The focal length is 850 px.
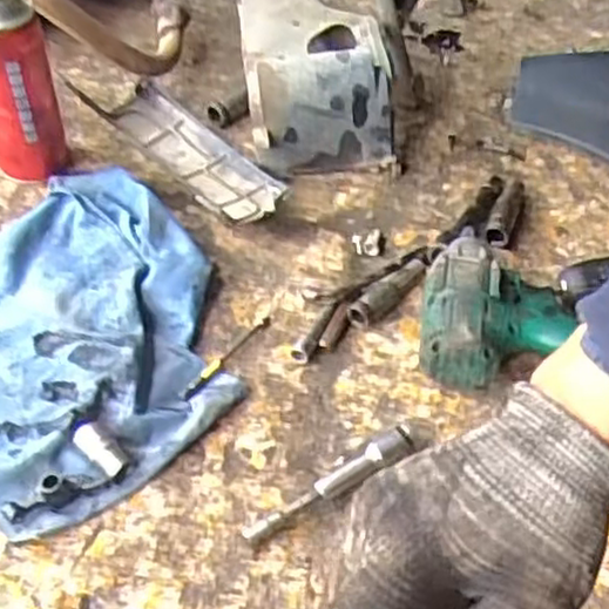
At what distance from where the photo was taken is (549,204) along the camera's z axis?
767mm

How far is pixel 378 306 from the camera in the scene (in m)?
0.652

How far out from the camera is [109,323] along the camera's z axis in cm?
62.5

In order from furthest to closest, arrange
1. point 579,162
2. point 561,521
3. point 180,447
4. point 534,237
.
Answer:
point 579,162
point 534,237
point 180,447
point 561,521

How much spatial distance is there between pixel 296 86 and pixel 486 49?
32.0 centimetres

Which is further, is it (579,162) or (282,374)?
(579,162)

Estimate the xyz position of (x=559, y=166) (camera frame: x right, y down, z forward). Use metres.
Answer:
(0.248, -0.135, 0.814)

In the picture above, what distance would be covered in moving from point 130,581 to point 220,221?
0.317 metres

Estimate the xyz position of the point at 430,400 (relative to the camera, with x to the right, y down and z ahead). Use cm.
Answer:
(9.2, 7.0, 61.2)

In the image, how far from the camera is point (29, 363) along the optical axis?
2.007 feet

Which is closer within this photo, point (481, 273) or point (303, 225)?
point (481, 273)

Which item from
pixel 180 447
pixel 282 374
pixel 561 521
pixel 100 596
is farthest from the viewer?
pixel 282 374

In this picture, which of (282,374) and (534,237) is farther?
(534,237)

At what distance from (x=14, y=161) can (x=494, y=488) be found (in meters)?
0.583

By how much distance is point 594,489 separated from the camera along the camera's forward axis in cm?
27.9

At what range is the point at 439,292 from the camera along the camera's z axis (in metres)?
0.607

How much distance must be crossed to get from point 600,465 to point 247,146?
0.579 m

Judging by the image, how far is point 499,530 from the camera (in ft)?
0.891

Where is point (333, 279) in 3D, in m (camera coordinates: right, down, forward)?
(0.025, -0.020, 0.688)

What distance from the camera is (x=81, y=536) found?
534mm

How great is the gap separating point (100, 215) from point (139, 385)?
17.1cm

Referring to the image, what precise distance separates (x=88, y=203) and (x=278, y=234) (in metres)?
0.153

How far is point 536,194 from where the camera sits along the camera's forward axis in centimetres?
77.6
